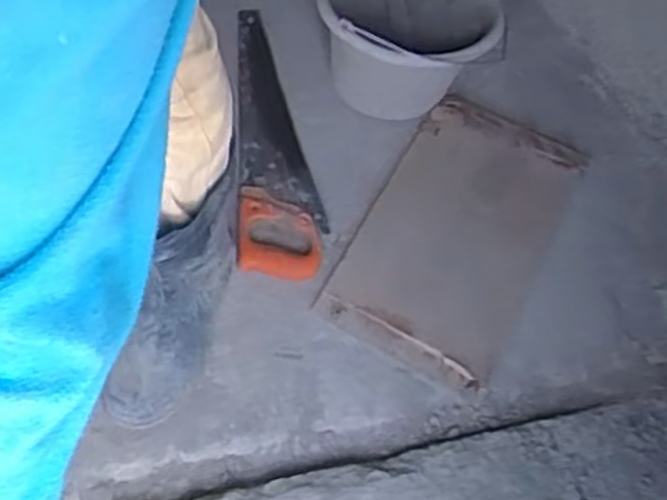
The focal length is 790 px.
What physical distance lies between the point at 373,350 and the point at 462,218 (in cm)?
23.3

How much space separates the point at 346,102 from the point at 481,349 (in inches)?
15.27

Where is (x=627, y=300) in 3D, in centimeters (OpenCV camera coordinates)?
(33.9, 5.7, 102.6)

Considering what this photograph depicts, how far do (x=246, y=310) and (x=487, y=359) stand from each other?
28.0cm

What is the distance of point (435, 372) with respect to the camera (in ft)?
3.104

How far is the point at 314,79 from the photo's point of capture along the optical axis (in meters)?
1.154

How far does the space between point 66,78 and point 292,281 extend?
30.95 inches

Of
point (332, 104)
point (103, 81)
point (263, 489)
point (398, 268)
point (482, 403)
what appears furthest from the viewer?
point (332, 104)

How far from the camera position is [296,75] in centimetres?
116.3

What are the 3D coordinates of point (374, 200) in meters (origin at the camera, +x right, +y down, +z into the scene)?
(0.051, -0.066, 1.070)

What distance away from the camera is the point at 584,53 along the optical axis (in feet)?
3.902

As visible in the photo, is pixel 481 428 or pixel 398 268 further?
pixel 398 268

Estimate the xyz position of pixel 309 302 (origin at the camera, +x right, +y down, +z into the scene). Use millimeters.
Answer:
(-32, 62, 973)

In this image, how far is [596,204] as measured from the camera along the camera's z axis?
1.172m

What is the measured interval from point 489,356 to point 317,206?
27.3 centimetres

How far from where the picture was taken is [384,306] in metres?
0.985

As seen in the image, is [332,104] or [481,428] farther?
[332,104]

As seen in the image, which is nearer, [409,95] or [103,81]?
[103,81]

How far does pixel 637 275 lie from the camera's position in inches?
41.17

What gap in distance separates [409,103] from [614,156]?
0.292 meters

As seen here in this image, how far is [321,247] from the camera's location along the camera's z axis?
101.2 centimetres

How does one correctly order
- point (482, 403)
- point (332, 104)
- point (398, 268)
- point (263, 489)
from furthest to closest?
point (332, 104)
point (398, 268)
point (482, 403)
point (263, 489)

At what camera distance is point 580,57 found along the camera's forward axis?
1.197 meters
